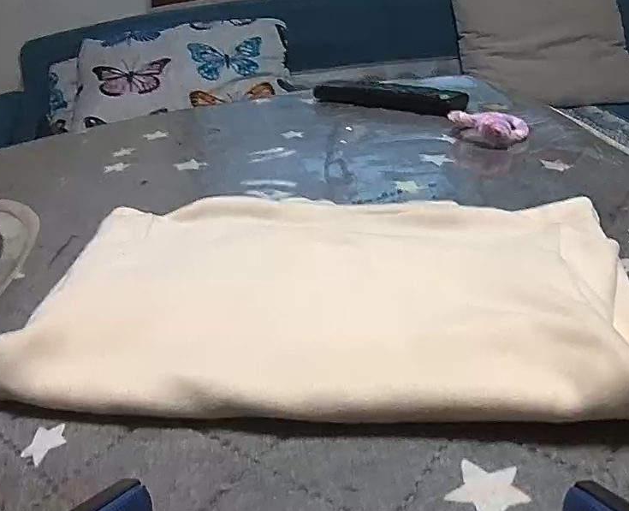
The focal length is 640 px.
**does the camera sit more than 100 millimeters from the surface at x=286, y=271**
yes

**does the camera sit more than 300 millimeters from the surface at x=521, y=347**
no

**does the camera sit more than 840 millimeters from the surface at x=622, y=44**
yes

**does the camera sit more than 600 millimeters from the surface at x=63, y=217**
no

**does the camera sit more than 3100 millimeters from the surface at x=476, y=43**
no

